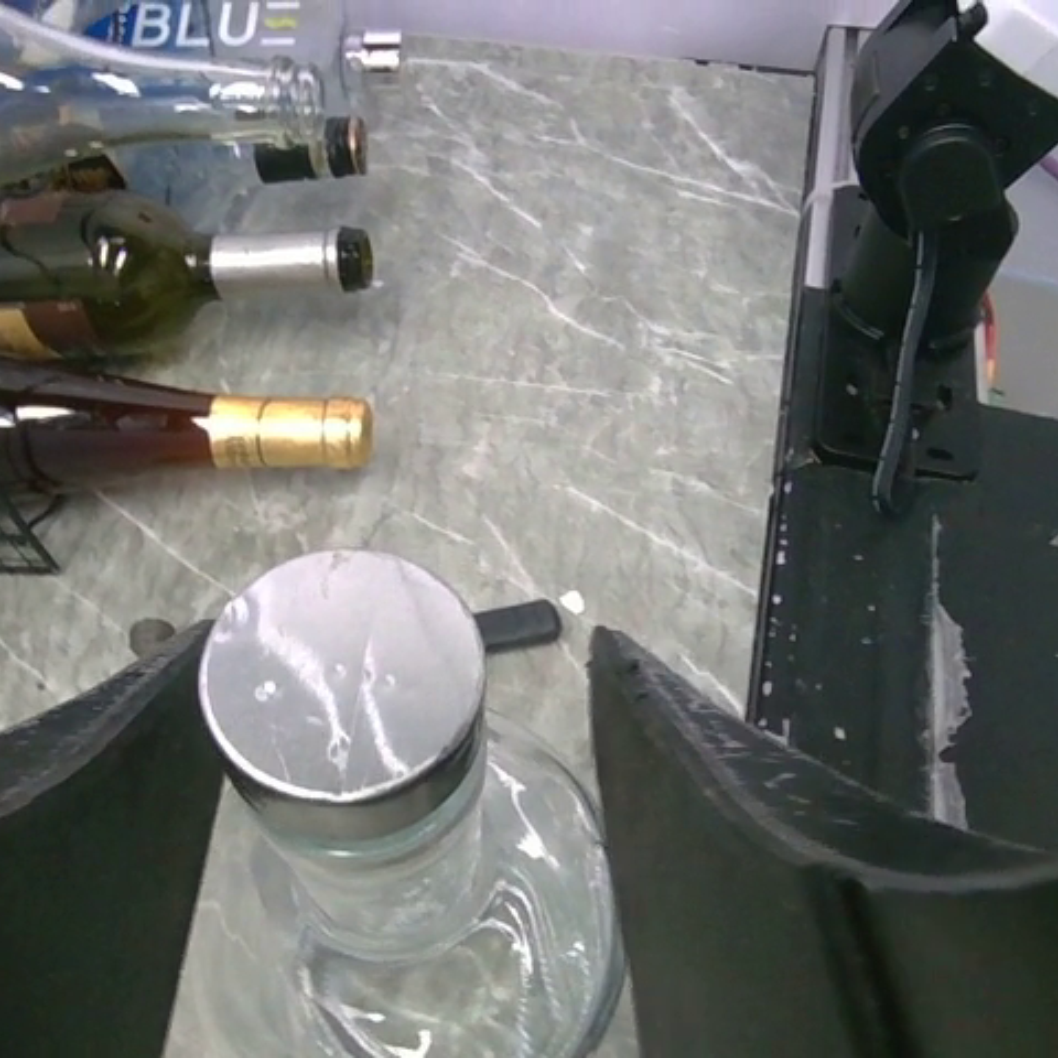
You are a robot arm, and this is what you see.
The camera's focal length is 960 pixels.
To reach the gold cap seen at (270, 430), which is stationary, would the silver cap seen at (340, 660) move closer to the camera or farther from the camera?
A) closer
B) farther
B) farther
Vertical direction only, in the image: which way is the dark wine bottle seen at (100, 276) from the silver cap seen at (340, 660), up or down?
A) up
B) down
A) up
Measured against the dark wine bottle, does the gold cap seen at (270, 430) sit left or right in the frame?
A) left
B) right
B) right
If the robot picked up the silver cap seen at (340, 660) and carried it to the dark wine bottle, would that object end up farther from the camera or closer to it than where it started?
A) closer
B) farther
B) farther
To reach the silver cap seen at (340, 660), which vertical direction in the picture must the gold cap seen at (270, 430) travel?
A) down
B) up
A) down
Is a gripper opening of 70 millimeters too small to fit around the silver cap seen at (340, 660)?
A) Yes
B) No
B) No
Would a person carrying the dark wine bottle over to the small black cap seen at (353, 241) have to move it toward the right or the left side of the photo?
A) right
B) left
A) right
